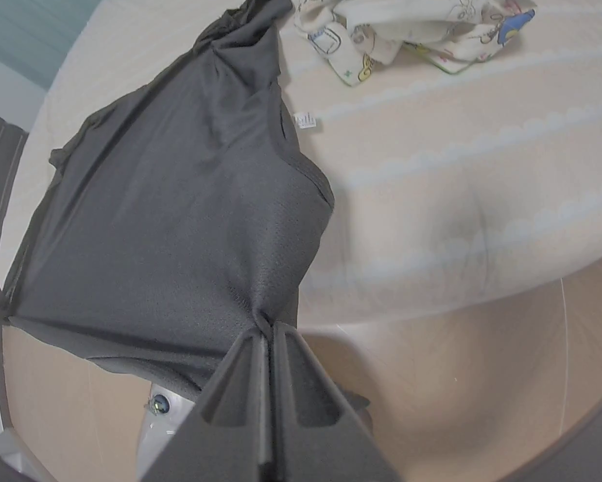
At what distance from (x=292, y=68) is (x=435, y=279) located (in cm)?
25.6

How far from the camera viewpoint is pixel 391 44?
18.8 cm

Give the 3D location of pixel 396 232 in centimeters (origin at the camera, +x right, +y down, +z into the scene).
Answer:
(7.5, -0.5, 19.6)

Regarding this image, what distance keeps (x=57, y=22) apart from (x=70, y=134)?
5.768 ft

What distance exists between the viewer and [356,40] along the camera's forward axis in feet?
0.57

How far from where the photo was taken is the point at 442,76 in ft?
0.65

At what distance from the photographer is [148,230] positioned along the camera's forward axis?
23.3 cm

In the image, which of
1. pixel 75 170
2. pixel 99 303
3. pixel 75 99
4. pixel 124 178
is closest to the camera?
pixel 99 303

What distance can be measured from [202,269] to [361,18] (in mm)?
240

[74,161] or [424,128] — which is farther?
[74,161]

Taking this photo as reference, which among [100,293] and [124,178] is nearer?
[100,293]

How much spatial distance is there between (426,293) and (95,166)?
45.0 centimetres

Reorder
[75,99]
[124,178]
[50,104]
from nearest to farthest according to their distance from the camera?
[124,178]
[75,99]
[50,104]

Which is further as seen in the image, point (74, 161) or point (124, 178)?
point (74, 161)

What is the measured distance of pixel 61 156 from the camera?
1.123 feet

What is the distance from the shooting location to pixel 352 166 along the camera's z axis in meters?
0.21

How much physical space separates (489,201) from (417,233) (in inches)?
2.57

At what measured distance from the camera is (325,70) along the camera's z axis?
0.770ft

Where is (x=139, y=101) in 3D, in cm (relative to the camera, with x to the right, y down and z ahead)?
(-23.4, -19.9, 28.2)

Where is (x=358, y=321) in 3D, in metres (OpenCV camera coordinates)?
(0.053, 0.072, 0.226)

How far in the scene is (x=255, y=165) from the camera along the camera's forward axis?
191 millimetres

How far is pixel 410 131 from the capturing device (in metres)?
0.20

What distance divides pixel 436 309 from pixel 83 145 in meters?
0.57
